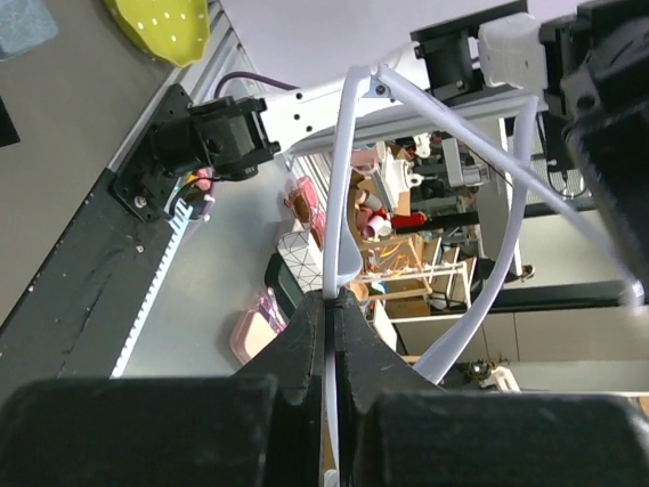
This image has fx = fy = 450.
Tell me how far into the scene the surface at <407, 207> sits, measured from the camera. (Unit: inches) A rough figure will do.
Around 154 inches
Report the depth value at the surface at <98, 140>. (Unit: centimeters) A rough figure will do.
Around 46 centimeters
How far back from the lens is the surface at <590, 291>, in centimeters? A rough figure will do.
Around 390 centimeters
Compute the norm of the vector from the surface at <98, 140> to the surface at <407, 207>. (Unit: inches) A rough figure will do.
Around 141 inches
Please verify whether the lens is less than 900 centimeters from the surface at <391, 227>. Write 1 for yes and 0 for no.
1
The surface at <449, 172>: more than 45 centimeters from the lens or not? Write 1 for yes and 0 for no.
1
